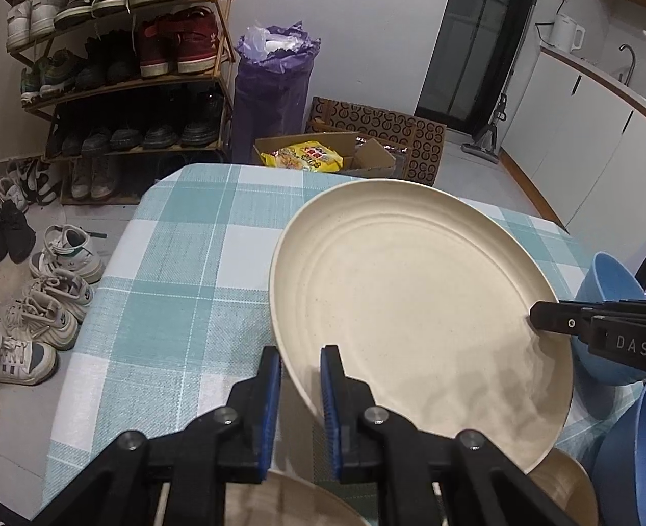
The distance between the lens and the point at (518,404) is 14.3 centimetres.
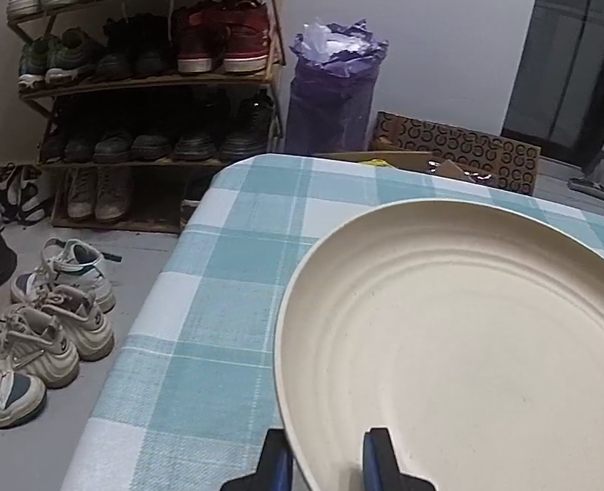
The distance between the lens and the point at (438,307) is 17.6 centimetres.
